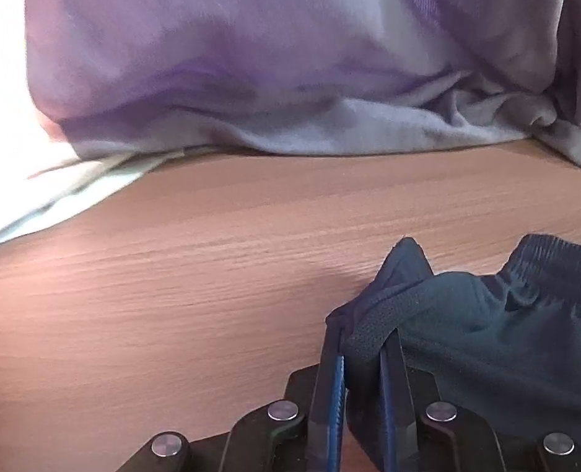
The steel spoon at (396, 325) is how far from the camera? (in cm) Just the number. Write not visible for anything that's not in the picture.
not visible

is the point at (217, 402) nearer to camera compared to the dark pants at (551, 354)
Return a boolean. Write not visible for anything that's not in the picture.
false

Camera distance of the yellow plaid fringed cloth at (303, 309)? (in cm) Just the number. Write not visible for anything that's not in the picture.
not visible

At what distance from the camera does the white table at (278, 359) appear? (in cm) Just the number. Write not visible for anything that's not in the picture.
not visible

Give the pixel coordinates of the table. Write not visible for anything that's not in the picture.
(130, 292)

